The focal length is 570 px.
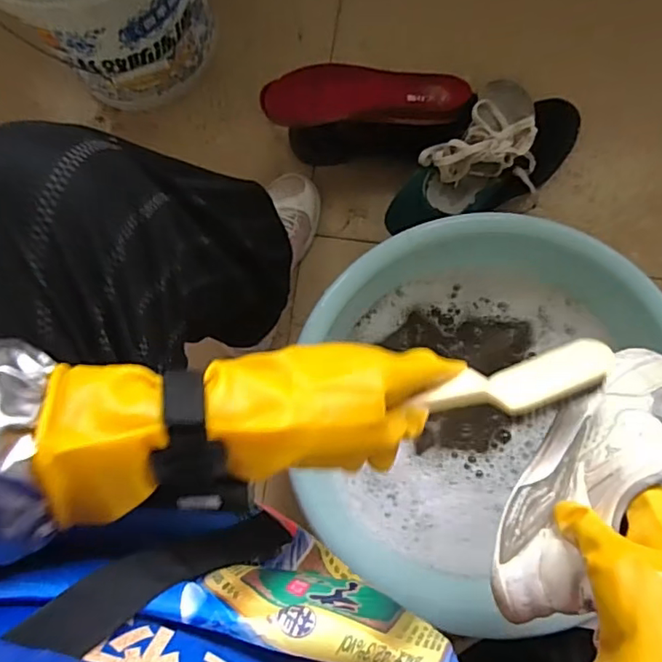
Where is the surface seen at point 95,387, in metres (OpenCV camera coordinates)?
(-0.115, 0.029, 0.273)

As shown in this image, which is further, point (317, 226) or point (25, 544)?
point (317, 226)

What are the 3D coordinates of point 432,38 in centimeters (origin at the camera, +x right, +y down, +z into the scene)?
(14.3, -41.0, 84.2)

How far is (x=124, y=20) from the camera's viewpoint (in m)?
0.662

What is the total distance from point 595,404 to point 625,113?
53.2cm

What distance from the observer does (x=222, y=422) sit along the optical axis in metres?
0.281

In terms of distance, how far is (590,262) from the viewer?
24.11 inches

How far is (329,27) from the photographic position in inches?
33.38

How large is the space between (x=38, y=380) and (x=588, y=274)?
0.568 meters

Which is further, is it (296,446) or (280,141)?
(280,141)

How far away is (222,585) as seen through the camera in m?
0.305

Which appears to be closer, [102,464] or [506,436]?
[102,464]

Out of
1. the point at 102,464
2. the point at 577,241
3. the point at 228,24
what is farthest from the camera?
the point at 228,24

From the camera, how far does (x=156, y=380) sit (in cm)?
29.4

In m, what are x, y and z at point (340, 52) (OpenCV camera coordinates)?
(0.013, -0.394, 0.846)

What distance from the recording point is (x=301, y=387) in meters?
0.304

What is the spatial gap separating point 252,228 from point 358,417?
0.334 metres

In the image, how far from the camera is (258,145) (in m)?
0.818

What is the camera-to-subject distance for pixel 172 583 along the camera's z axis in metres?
0.284

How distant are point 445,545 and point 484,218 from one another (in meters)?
0.374

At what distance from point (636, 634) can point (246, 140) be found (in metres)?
0.733

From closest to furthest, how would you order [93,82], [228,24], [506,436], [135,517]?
1. [135,517]
2. [506,436]
3. [93,82]
4. [228,24]

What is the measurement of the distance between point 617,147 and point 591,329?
0.929 ft
